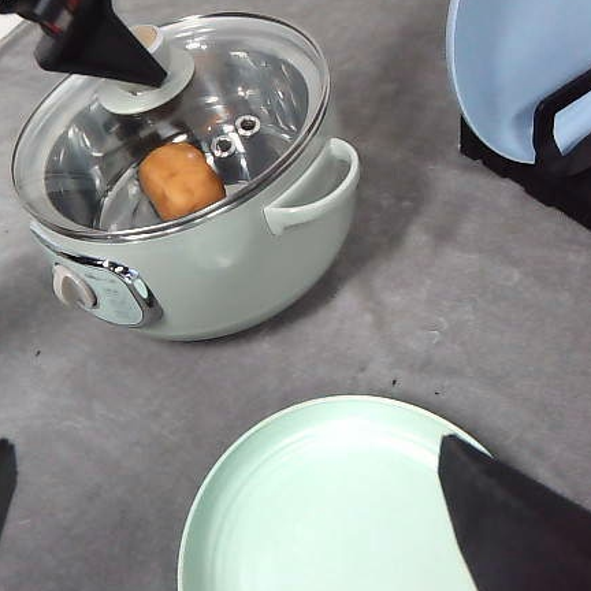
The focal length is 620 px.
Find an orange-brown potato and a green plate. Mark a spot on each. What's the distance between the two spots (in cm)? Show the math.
Orange-brown potato: at (178, 179), depth ≈ 46.4 cm
Green plate: at (318, 535), depth ≈ 37.2 cm
Offset across the image ≈ 25.0 cm
Depth offset = 46.4 − 37.2 = 9.2 cm
Distance = √(offset across the image² + depth offset²) = √(25.0² + 9.2²) = 26.6 cm
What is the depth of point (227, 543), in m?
0.381
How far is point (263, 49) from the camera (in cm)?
48.2
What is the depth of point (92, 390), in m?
0.493
